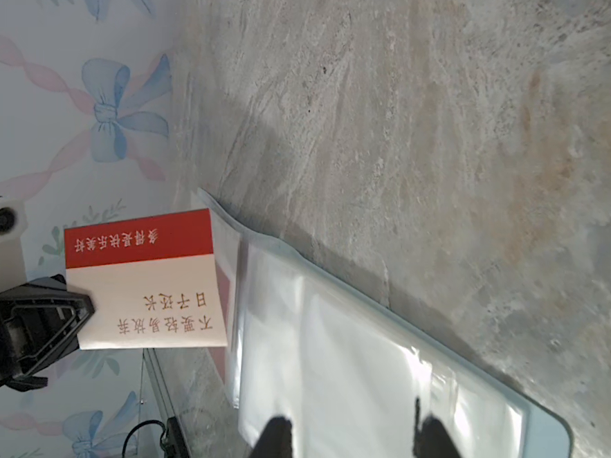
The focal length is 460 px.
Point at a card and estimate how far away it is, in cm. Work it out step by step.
Pixel: (144, 264)
Opposite edges: (134, 219), (152, 347)
Size in pixels = √((152 − 134)² + (347 − 219)²) = 129 px
Actual size ≈ 9.5 cm
Depth = focal length × actual size ÷ size in pixels = 460 × 9.5 ÷ 129 = 33.9 cm
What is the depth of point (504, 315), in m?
0.197
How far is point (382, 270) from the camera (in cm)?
26.4
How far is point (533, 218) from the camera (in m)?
0.185
